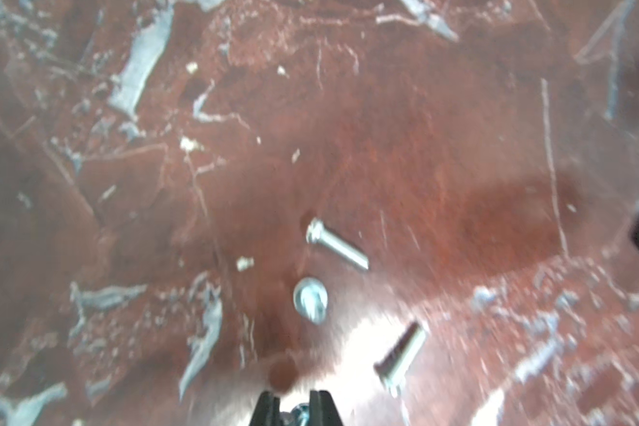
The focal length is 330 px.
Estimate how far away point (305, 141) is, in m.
0.107
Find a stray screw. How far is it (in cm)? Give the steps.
Location: (392, 367)
Opposite edges: (384, 385), (416, 322)
Apparent size = sqrt((416 - 384)^2 + (385 - 322)^2) = 71 px
Physical size ≈ 2.4 cm
Depth = focal length * physical size / apparent size = 330 * 2.4 / 71 = 11.2 cm
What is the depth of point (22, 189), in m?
0.101
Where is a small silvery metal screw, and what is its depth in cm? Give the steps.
Location: (321, 235)
Opposite edges: (308, 226), (364, 270)
Apparent size = sqrt((364 - 308)^2 + (270 - 226)^2) = 71 px
Physical size ≈ 2.5 cm
Depth = focal length * physical size / apparent size = 330 * 2.5 / 71 = 11.6 cm
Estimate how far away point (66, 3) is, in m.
0.097
